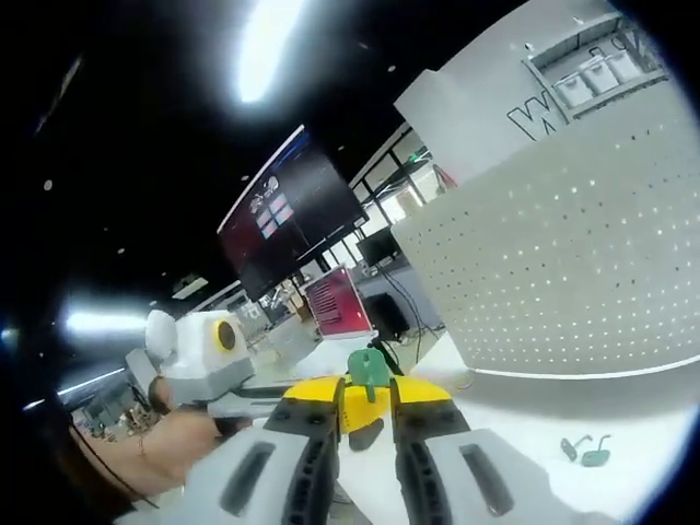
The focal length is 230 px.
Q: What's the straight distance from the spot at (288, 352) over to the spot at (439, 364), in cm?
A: 410.7 cm
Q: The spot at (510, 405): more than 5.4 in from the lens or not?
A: yep
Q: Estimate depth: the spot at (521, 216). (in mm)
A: 233 mm
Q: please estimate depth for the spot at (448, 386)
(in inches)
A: 18.1 in
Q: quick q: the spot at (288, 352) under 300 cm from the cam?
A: nope
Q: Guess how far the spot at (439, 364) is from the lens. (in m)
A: 0.563 m
